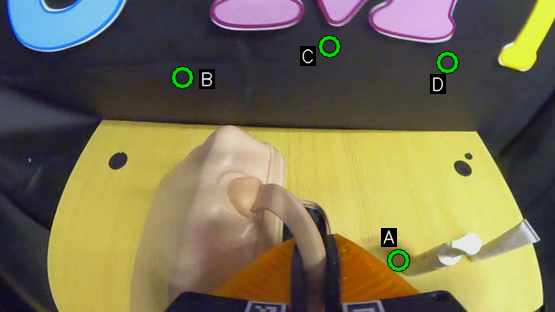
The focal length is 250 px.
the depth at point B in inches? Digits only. 15.8
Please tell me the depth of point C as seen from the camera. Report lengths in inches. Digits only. 12.8
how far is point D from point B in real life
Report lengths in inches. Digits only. 18.0
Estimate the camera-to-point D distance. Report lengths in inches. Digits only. 12.5
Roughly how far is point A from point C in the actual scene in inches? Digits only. 16.2
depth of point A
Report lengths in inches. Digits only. 14.2
